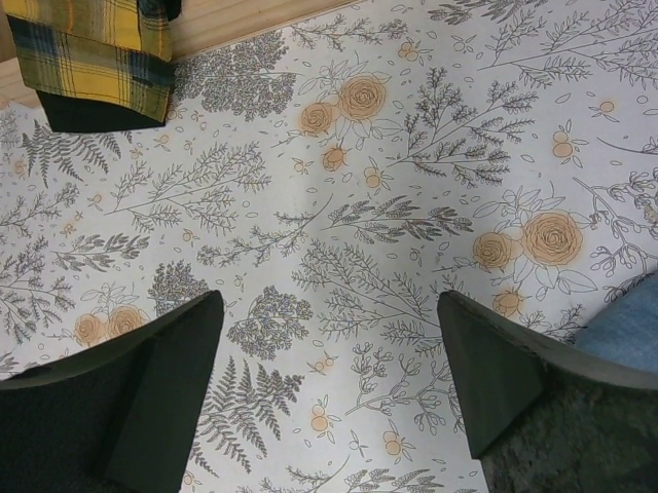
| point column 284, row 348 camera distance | 322 millimeters. |
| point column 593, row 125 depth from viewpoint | 285 millimeters. |
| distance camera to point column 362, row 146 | 325 millimeters. |
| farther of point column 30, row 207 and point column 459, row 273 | Point column 30, row 207. |
